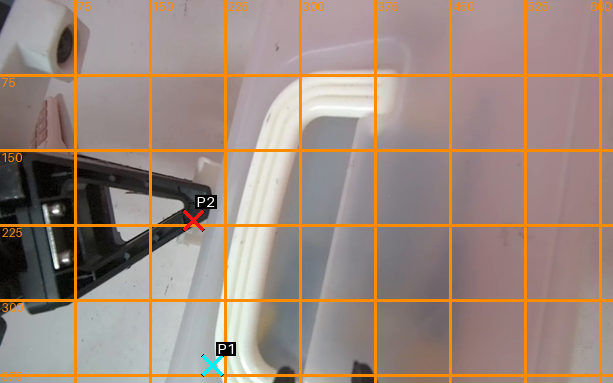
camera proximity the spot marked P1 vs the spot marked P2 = The spot marked P1
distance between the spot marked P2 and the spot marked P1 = 7 cm
